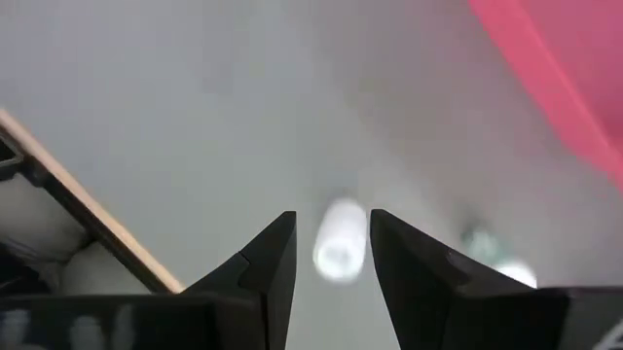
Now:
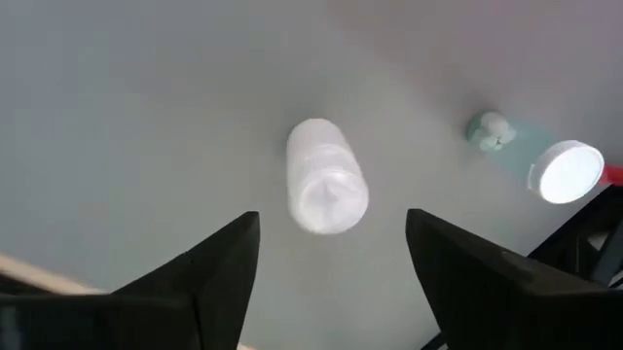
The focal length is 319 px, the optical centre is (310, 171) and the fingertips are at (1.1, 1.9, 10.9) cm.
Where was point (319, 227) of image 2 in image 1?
[335, 276]
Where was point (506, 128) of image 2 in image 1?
[489, 242]
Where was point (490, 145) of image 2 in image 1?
[476, 252]
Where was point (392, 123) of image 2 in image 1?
[405, 216]
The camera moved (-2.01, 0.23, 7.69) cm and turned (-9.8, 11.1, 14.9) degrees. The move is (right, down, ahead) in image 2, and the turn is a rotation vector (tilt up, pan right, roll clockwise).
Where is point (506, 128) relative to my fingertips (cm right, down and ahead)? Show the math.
Same point in image 1: (489, 242)
Lens distortion: small
With the camera's turn undone = (489, 242) rotated by (9.8, -11.1, -14.9) degrees = (418, 147)
Disparity in x = 418 - 506 = -88 px
Pixels from centre = 418 - 310 = 108 px
Depth = (focal length * move right - pixels from centre * move ahead) / disparity = (319 * (-2.01) - 108 * 7.69) / (-88) = (-641.19 - 830.52) / (-88) = -1471.71 / (-88) = 16.7 cm
Right of the camera = (x - centre x) * depth / focal length = (506 - 310) * 16.7 / 319 = 10.3 cm
Down from the camera = (y - centre y) * depth / focal length = (128 - 171) * 16.7 / 319 = -2.3 cm
From the fingertips = (right, down, depth) - fingertips = (10.3, -2.3, 16.7) - (1.1, 1.9, 10.9) = (9.2, -4.2, 5.8) cm
Would closing now pinch that exact spot? no
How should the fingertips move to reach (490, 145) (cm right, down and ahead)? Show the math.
Same point in image 1: (476, 252)
Lens distortion: small
With the camera's turn undone = (476, 252) rotated by (9.8, -11.1, -14.9) degrees = (409, 159)
Disparity in x = 409 - 490 = -81 px
Pixels from centre = 409 - 310 = 99 px
Depth = (focal length * move right - pixels from centre * move ahead) / disparity = (319 * (-2.01) - 99 * 7.69) / (-81) = (-641.19 - 761.31) / (-81) = -1402.5 / (-81) = 17.3 cm
Right of the camera ≈ 9.9 cm
Down from the camera ≈ -1.5 cm
From the fingertips = (right, down, depth) - fingertips = (9.9, -1.5, 17.3) - (1.1, 1.9, 10.9) = (8.8, -3.4, 6.4) cm
Would closing now pinch that exact spot? no
